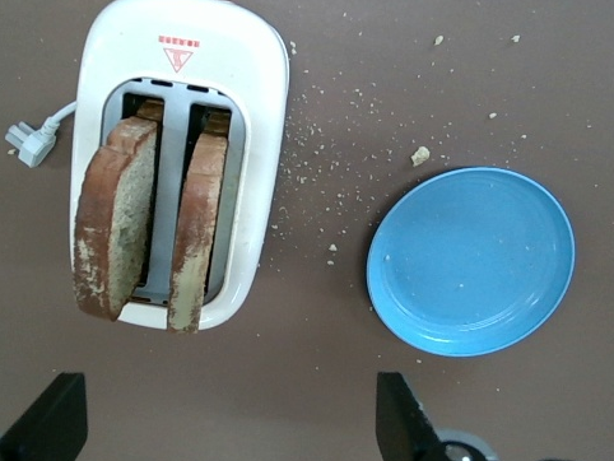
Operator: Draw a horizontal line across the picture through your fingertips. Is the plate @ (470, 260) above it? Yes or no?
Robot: Yes.
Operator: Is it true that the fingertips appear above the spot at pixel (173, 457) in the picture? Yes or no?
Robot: Yes.
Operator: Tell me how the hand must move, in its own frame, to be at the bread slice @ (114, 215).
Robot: To touch the bread slice @ (114, 215), the robot must shift its gripper 7 centimetres left, 4 centimetres up and 9 centimetres forward.
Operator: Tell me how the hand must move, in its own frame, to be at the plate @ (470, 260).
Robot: Using the gripper's own axes, the move from the fingertips to the plate @ (470, 260) is 21 centimetres right, 3 centimetres down and 32 centimetres forward.
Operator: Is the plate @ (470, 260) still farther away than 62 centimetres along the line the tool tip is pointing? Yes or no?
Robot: No.
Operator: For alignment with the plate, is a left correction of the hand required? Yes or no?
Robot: No.
